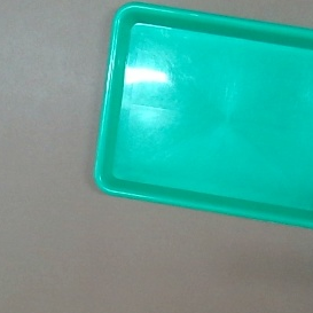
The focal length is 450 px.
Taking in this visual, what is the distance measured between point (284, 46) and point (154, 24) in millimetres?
175

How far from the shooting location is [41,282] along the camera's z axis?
657mm

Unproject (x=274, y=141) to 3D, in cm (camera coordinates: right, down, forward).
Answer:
(16.2, -2.0, 60.8)

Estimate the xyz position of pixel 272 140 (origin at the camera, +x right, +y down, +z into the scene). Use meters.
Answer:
(0.159, -0.021, 0.608)

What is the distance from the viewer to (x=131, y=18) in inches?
23.82

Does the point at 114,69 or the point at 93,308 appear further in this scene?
the point at 93,308

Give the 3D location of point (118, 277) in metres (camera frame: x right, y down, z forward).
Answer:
(-0.056, 0.178, 0.645)

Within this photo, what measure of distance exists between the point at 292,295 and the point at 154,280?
0.204 meters

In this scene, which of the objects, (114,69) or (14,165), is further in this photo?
(14,165)

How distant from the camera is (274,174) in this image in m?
0.611

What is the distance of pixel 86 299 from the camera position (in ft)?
2.141

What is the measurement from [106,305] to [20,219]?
0.590ft

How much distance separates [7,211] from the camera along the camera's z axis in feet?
2.143

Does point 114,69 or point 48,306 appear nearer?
point 114,69

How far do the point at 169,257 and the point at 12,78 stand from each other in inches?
13.13

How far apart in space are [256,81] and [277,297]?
0.310 meters

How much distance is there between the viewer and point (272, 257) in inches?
24.45

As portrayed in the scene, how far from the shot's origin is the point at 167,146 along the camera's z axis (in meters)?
0.623

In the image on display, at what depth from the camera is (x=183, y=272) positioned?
2.085 feet

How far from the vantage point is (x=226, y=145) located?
615mm

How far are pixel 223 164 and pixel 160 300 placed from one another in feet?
0.729
